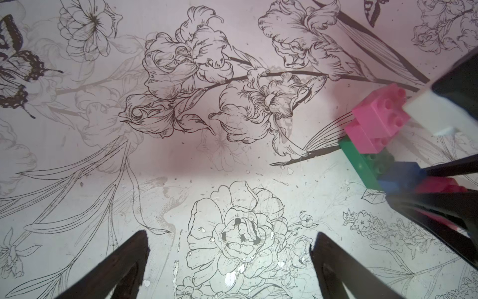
Q: Distance the end effector must still advance to draw level with the green brick at (371, 165), in mm?
A: About 85 millimeters along the axis.
Q: Distance the end effector must still advance to draw level with the blue brick at (404, 176), in mm?
A: About 69 millimeters along the axis.
Q: Distance the end effector must still advance to draw level with the pink brick at (367, 145), in mm?
A: About 81 millimeters along the axis.
